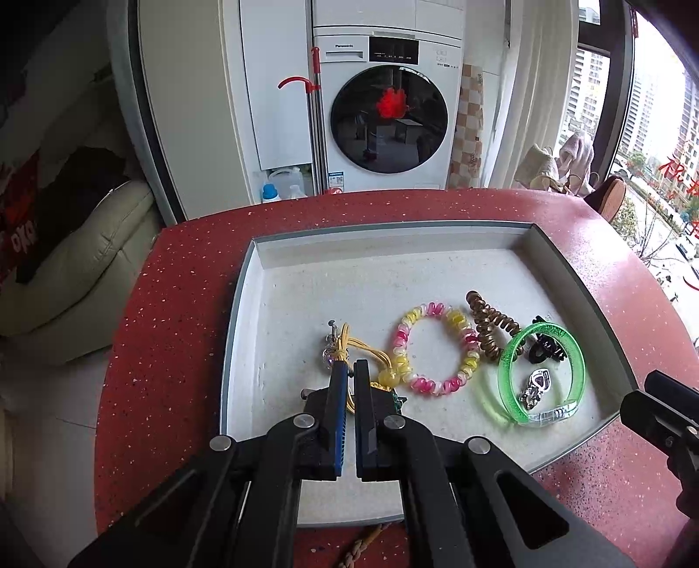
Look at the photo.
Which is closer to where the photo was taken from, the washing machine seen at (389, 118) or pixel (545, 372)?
pixel (545, 372)
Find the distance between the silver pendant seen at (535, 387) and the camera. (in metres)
0.152 m
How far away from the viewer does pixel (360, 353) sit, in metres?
0.184 m
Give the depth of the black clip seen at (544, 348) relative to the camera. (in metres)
0.166 m
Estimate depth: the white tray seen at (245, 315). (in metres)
0.184 m
